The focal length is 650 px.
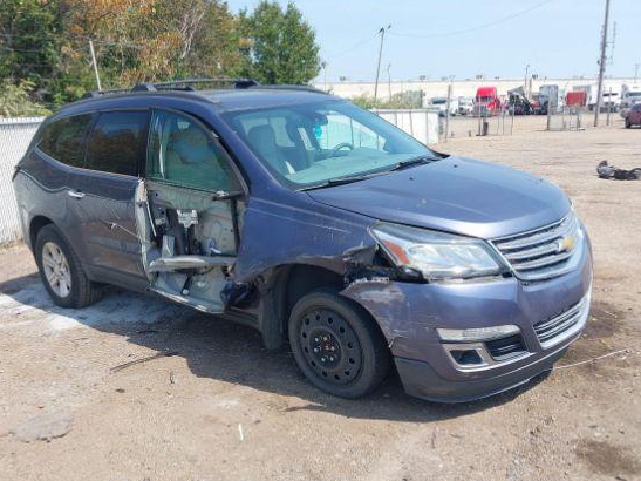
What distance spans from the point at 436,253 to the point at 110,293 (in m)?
4.19

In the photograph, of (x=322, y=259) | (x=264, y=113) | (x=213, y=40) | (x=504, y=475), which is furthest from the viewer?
(x=213, y=40)

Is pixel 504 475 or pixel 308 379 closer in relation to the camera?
pixel 504 475

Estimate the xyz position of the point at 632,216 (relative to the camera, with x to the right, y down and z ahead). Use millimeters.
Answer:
(4594, -354, 9518)

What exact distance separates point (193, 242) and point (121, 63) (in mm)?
16266

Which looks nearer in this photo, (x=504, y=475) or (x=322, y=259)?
(x=504, y=475)

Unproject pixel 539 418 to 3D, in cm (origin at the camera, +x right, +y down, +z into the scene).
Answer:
(127, 103, 374)

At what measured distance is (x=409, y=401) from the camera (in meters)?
4.03

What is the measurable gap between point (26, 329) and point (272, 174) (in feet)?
10.1

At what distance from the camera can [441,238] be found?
11.6 ft

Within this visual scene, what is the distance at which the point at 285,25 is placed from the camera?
1626 inches

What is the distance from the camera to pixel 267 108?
191 inches

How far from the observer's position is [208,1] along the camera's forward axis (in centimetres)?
2375

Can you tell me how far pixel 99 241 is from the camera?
5561 millimetres

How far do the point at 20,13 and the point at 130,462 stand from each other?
18.1 m

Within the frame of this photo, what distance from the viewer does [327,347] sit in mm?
4045

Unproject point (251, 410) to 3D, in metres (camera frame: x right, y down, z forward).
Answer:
(-0.44, 1.07, 4.10)

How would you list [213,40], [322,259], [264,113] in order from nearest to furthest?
1. [322,259]
2. [264,113]
3. [213,40]

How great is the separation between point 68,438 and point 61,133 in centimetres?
322

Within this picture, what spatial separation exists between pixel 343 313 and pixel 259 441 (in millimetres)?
878

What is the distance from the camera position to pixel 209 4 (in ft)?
78.3

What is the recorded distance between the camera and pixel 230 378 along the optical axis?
458 cm
